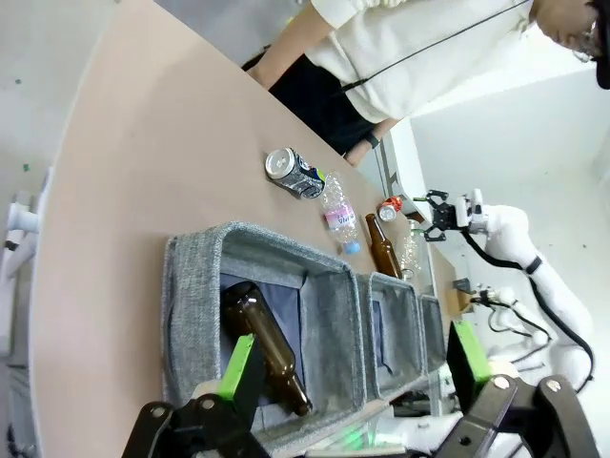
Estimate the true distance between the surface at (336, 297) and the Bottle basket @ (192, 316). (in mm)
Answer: 279
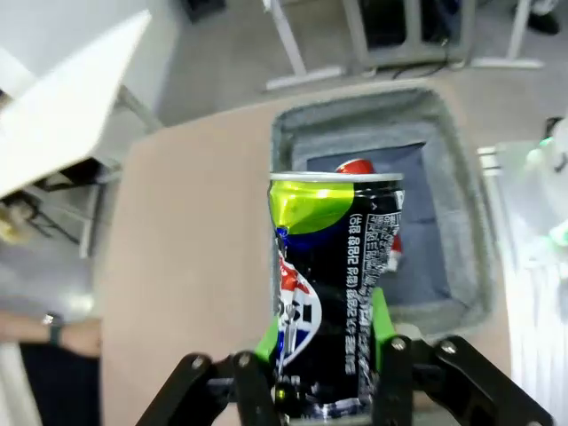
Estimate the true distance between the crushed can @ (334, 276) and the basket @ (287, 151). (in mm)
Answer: 311
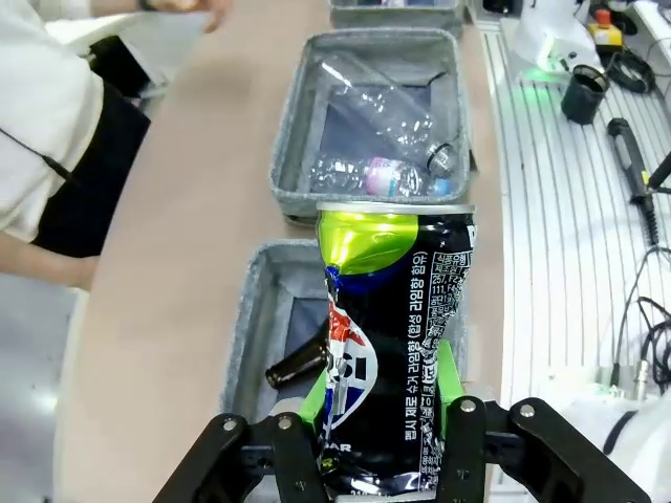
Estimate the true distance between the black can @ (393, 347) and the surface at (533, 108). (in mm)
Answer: 774
